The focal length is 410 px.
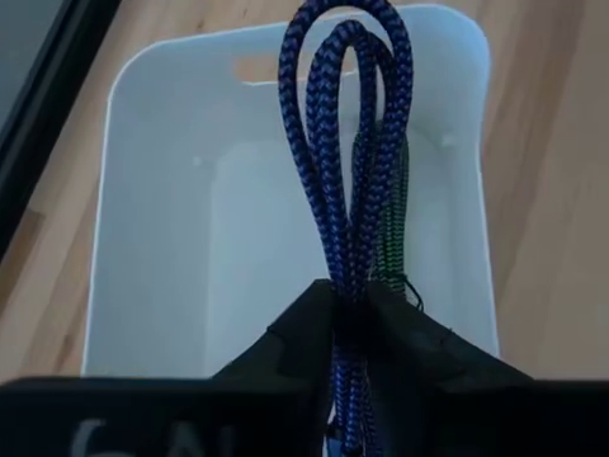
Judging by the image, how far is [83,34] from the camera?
0.26 metres

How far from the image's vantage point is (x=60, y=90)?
0.821 ft

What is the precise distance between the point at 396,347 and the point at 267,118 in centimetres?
16.2

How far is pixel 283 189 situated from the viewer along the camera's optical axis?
0.22 metres

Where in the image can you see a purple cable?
(344,140)

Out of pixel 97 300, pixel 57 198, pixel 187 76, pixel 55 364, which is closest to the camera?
pixel 97 300

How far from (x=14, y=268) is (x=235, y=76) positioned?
17.5 centimetres

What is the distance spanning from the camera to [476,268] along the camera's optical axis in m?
0.15

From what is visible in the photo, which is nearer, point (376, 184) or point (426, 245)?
point (376, 184)

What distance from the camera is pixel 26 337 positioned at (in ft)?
0.75

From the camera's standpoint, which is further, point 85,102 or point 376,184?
point 85,102

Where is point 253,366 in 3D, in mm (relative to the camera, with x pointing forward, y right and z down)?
(62, -8, 21)

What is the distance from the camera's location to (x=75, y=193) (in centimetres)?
24.3

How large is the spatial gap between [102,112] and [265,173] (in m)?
0.11

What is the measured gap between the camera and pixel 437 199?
0.20 meters

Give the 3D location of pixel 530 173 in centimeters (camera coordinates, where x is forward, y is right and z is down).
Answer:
(19.3, 10.9, -2.6)

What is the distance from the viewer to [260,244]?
0.692 feet
